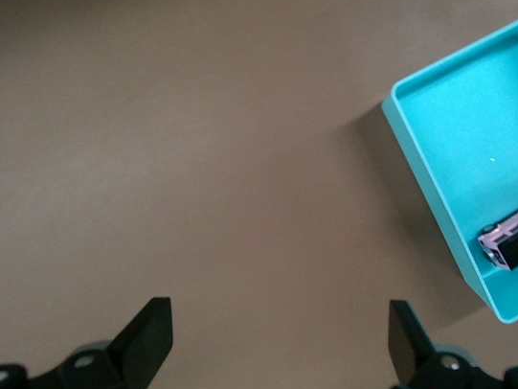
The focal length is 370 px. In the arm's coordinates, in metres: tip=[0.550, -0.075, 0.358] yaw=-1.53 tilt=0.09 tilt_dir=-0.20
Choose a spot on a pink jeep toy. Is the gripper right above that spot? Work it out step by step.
Pink jeep toy: at (515, 239)
Where the gripper would land: (293, 207)
Gap right in the picture ≈ 0.299 m
Gap up in the picture ≈ -0.042 m
Picture right, in the arm's axes = (cos(yaw), sin(yaw)) = (cos(-1.53), sin(-1.53)) = (0.041, -0.999)
Picture up, in the arm's axes = (-sin(yaw), cos(yaw)) = (0.999, 0.041)
Move = gap right × picture right + gap up × picture up = 0.299 × (0.041, -0.999) + (-0.042) × (0.999, 0.041) = (-0.030, -0.300) m
New position = tip + move = (0.550, -0.075) + (-0.030, -0.300) = (0.520, -0.375) m
Length of the move = √((-0.030)² + (-0.300)²) = 0.301 m
Lined up (within 0.02 m)? 0.301 ≥ 0.02, so no
